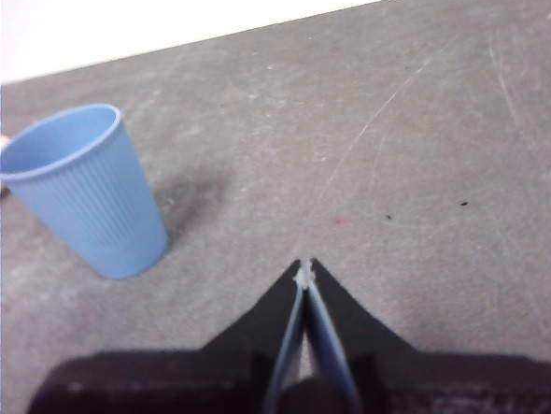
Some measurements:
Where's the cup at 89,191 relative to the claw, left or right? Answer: left
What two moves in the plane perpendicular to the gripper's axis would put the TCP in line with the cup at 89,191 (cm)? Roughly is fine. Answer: left by 13 centimetres; down by 2 centimetres
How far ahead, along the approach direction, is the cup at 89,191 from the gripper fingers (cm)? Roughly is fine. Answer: approx. 12 centimetres
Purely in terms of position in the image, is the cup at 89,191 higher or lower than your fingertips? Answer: higher
